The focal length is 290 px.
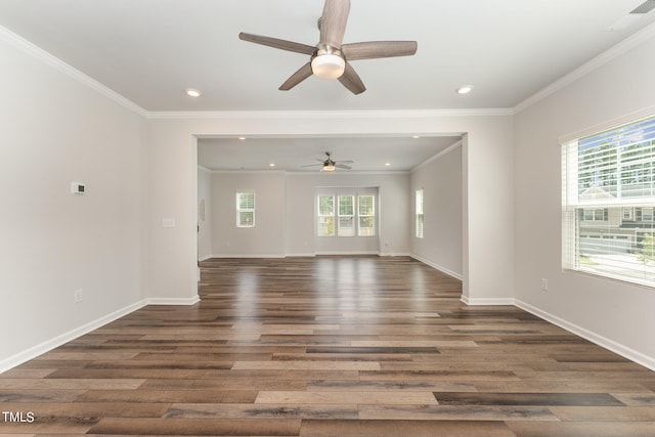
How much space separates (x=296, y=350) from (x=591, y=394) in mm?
2169

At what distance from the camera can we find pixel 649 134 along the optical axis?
2.33m

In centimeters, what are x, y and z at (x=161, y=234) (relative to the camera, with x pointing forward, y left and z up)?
(405, 233, -23)

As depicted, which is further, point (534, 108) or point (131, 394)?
point (534, 108)

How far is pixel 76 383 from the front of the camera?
211 centimetres

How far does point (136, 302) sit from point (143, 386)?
217 centimetres

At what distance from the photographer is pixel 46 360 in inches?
95.8

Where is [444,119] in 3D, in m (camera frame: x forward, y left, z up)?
(3.96, -1.61, 1.36)

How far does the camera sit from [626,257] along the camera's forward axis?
2.53m

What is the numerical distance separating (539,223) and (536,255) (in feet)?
1.30

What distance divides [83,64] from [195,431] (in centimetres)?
335

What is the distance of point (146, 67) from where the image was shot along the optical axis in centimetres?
282

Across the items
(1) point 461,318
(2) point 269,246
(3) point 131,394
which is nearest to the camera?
(3) point 131,394

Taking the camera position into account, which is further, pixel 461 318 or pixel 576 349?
pixel 461 318

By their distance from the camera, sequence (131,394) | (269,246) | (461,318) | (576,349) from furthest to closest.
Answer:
1. (269,246)
2. (461,318)
3. (576,349)
4. (131,394)

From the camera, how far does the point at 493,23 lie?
86.4 inches

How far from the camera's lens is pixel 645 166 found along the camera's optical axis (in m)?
2.36

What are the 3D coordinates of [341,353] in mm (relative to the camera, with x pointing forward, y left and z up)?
(2547, -122, -1189)

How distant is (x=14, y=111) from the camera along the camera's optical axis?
236 centimetres

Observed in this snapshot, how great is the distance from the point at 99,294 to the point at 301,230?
6116 millimetres

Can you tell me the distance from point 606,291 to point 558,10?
95.1 inches

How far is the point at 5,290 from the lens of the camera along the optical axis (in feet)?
7.48
